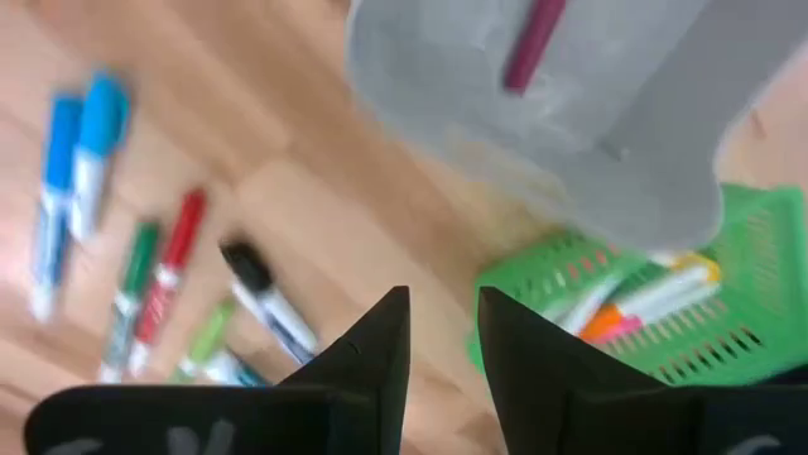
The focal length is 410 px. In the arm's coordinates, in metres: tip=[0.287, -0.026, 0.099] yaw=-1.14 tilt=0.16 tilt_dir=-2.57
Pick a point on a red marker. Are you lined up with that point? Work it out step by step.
Red marker: at (169, 269)
Going straight down, the gripper lands at: (421, 159)
Offset right in the picture ~ -0.135 m
Offset up in the picture ~ -0.058 m
Picture right, in the arm's axes = (cos(yaw), sin(yaw)) = (cos(-1.14), sin(-1.14)) = (0.418, -0.909)
Picture up, in the arm's axes = (-sin(yaw), cos(yaw)) = (0.909, 0.418)
Move = offset right * picture right + offset up * picture up = -0.135 * (0.418, -0.909) + (-0.058) * (0.909, 0.418) = (-0.109, 0.098) m
Target = tip + move = (0.287, -0.026) + (-0.109, 0.098) = (0.178, 0.072) m
Length of the move = sqrt((-0.109)**2 + 0.098**2) = 0.147 m
Lined up (within 0.02 m)? 0.147 >= 0.02, so no
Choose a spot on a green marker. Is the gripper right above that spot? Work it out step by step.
Green marker: at (128, 305)
Going straight down, the gripper lands at: (421, 159)
Offset right in the picture ~ -0.163 m
Offset up in the picture ~ -0.079 m
Picture right, in the arm's axes = (cos(yaw), sin(yaw)) = (cos(-1.14), sin(-1.14)) = (0.418, -0.909)
Picture up, in the arm's axes = (-sin(yaw), cos(yaw)) = (0.909, 0.418)
Move = offset right * picture right + offset up * picture up = -0.163 * (0.418, -0.909) + (-0.079) * (0.909, 0.418) = (-0.140, 0.115) m
Target = tip + move = (0.287, -0.026) + (-0.140, 0.115) = (0.147, 0.089) m
Length of the move = sqrt((-0.140)**2 + 0.115**2) = 0.181 m
Lined up (within 0.02 m)? 0.181 >= 0.02, so no
